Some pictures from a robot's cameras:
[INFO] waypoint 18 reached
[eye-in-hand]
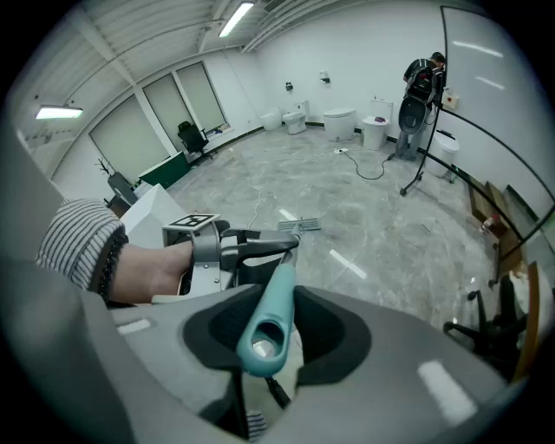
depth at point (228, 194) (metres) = 1.60
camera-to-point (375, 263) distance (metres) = 0.72
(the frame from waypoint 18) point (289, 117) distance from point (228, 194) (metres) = 2.21
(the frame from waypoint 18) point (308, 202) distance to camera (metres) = 1.19
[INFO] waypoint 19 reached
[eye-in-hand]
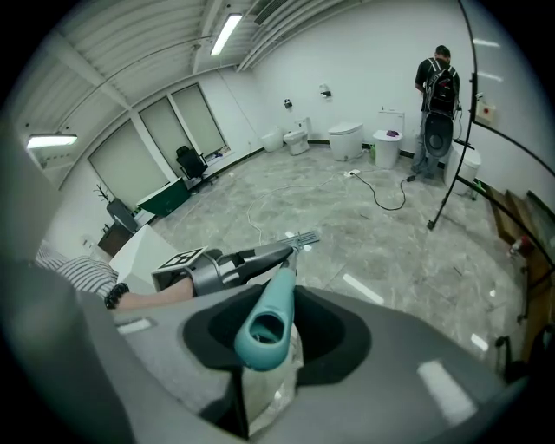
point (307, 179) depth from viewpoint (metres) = 1.69
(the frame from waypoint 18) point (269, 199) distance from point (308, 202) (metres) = 0.40
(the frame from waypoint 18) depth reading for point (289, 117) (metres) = 2.37
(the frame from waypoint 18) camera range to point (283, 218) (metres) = 1.14
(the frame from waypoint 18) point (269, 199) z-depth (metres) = 1.34
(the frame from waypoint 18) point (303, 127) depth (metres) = 2.66
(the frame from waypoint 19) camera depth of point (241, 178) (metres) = 2.52
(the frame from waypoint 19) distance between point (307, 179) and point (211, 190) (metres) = 2.07
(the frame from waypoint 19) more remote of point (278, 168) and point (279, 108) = point (279, 108)
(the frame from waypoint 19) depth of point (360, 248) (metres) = 0.83
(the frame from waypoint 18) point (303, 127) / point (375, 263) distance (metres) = 3.14
